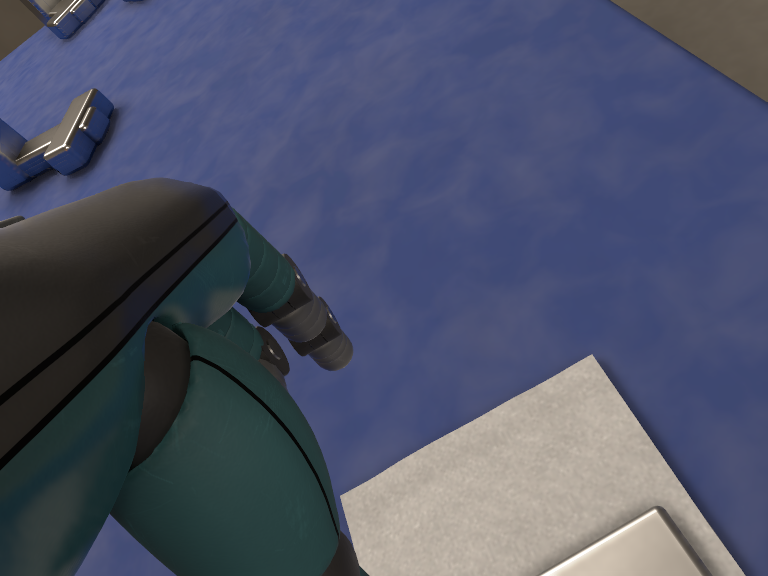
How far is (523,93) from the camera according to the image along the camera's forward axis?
0.488m

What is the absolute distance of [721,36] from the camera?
1.490 m

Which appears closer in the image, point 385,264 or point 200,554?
point 200,554

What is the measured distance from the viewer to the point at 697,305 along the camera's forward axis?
326 millimetres

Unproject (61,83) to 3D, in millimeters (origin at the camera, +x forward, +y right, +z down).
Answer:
(1120, -565, -358)

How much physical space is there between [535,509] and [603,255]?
0.496 ft

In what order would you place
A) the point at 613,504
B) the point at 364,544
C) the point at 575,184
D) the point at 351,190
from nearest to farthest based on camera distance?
the point at 613,504
the point at 364,544
the point at 575,184
the point at 351,190

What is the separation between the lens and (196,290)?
10.5 centimetres

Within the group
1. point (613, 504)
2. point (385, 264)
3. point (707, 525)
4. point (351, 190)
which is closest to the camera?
point (707, 525)

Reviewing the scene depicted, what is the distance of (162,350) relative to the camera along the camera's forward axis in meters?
0.087

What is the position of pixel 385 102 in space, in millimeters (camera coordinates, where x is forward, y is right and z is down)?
(575, 1, -167)

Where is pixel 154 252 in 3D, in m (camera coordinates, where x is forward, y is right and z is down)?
(0.096, -0.035, -0.005)

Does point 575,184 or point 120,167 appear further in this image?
point 120,167

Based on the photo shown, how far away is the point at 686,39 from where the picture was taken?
1540 mm

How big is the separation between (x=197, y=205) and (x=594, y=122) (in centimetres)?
37.4

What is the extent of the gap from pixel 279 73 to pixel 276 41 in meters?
0.078

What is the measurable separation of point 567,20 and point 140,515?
522 millimetres

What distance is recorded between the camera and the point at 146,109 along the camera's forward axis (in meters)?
0.853

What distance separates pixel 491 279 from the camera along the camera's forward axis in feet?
1.319

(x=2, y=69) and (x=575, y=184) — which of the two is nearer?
(x=575, y=184)

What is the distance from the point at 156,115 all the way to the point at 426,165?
479 mm

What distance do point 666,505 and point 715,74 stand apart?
10.95 inches

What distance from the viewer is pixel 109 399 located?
7.1cm
